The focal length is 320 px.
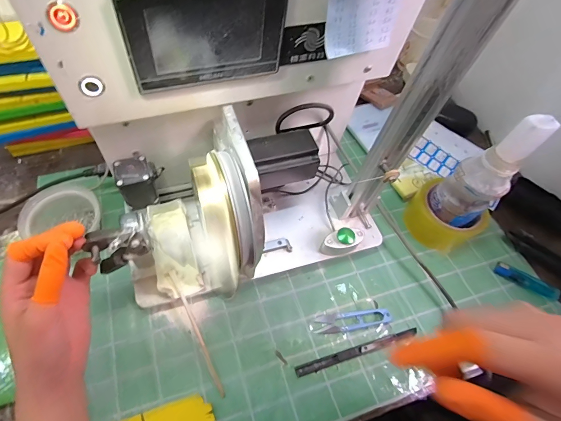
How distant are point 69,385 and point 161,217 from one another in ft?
0.725

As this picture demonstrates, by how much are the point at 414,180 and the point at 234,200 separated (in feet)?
1.242

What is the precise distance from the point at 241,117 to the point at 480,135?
47.2cm

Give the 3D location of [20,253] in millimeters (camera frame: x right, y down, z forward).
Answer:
(-234, 39, 267)

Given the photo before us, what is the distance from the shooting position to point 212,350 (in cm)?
39.1

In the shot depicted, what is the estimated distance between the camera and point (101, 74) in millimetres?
266

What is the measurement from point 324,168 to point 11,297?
1.419 feet

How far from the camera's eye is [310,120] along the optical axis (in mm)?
464

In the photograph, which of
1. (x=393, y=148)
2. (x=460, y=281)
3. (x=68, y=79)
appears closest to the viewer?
(x=68, y=79)

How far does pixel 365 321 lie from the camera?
1.459 ft

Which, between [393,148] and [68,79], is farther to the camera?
[393,148]

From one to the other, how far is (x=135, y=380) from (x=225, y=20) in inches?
15.31

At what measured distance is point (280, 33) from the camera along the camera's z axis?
29.2 centimetres

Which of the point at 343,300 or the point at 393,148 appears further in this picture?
the point at 343,300

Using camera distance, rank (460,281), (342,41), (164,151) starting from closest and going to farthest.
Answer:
(342,41) → (164,151) → (460,281)

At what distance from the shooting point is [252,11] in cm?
26.6

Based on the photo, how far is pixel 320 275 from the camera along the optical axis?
18.27 inches

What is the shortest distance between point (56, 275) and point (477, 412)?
327 millimetres

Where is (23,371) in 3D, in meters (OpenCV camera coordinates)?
(-0.221, 0.139, 0.256)

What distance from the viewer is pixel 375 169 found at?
395mm

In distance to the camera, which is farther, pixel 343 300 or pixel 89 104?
pixel 343 300

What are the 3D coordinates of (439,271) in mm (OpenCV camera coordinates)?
(226, 88, 495)

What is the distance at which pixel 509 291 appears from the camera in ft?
1.612
